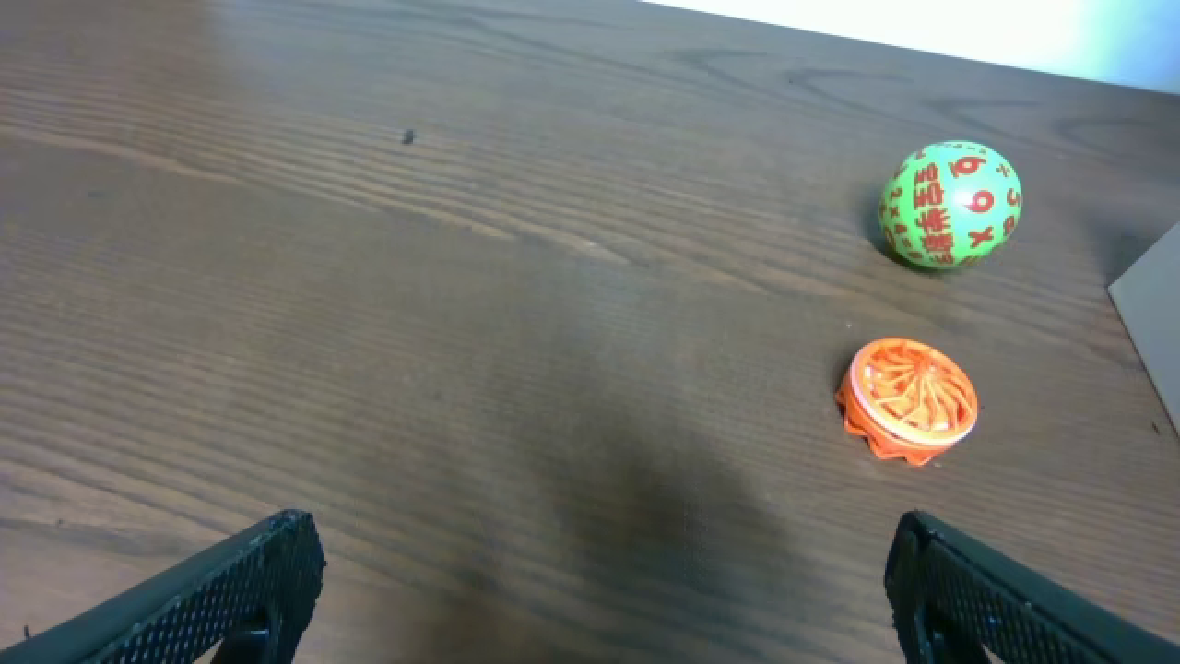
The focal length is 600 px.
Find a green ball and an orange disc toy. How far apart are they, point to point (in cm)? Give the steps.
Green ball: pixel (952, 201), depth ≈ 28.9 cm
Orange disc toy: pixel (908, 399), depth ≈ 24.2 cm
Gap across the image ≈ 10.2 cm
Depth gap = 28.9 − 24.2 = 4.7 cm
Straight-line distance = √(gap across the image² + depth gap²) = √(10.2² + 4.7²) = 11.2 cm
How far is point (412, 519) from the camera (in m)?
0.217
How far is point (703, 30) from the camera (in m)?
0.512
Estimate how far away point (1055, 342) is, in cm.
30.5
